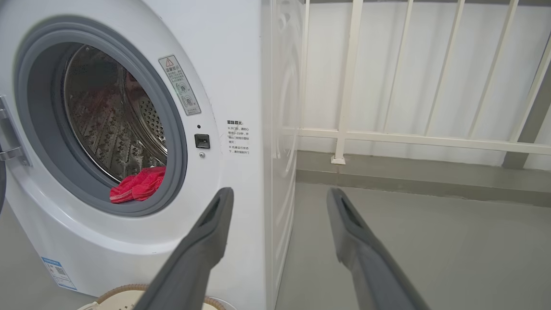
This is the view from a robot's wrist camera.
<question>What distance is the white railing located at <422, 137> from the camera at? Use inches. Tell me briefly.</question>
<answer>The camera is separated from the white railing located at <422, 137> by 46.1 inches.</answer>
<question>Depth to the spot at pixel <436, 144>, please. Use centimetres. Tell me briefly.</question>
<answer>In camera coordinates, the spot at pixel <436, 144> has a depth of 117.0 centimetres.</answer>
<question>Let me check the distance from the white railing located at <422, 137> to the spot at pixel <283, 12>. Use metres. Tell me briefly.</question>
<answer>Straight-line distance, the white railing located at <422, 137> to the spot at pixel <283, 12>: 1.080 metres.</answer>
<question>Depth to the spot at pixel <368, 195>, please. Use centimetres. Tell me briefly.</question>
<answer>Looking through the camera, the spot at pixel <368, 195> is about 111.7 centimetres away.</answer>
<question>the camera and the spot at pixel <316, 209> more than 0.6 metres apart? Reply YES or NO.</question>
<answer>YES</answer>
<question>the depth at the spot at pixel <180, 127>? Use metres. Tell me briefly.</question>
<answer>The distance between the lens and the spot at pixel <180, 127> is 0.358 metres.</answer>
